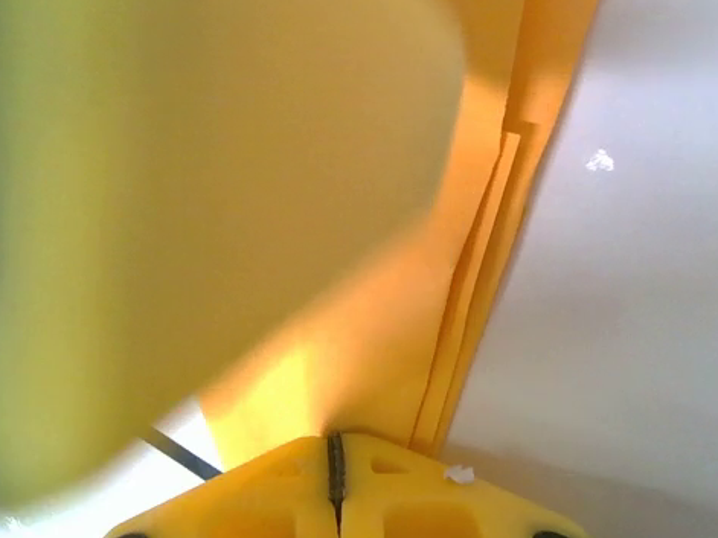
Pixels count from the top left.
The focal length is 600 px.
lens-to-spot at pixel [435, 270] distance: 8.0 centimetres
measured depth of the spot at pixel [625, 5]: 6.7 centimetres
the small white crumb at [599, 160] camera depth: 7.1 centimetres
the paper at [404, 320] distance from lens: 8.3 centimetres
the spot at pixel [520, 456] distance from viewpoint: 8.1 centimetres
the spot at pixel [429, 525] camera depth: 7.2 centimetres
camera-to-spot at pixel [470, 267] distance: 7.8 centimetres
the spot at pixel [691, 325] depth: 6.9 centimetres
